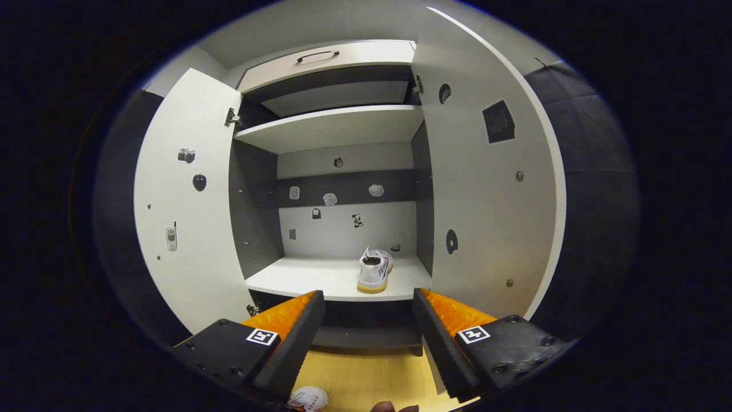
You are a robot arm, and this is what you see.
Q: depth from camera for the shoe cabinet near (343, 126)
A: Around 43.1 cm.
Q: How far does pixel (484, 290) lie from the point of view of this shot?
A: Approximately 14.6 cm.
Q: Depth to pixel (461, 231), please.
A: It's about 21.5 cm away.
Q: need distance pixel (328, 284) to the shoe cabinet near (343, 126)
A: It's about 46.0 cm.
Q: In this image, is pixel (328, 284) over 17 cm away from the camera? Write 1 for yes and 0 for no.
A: 1
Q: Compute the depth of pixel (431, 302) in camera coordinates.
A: Maybe 11.3 cm.
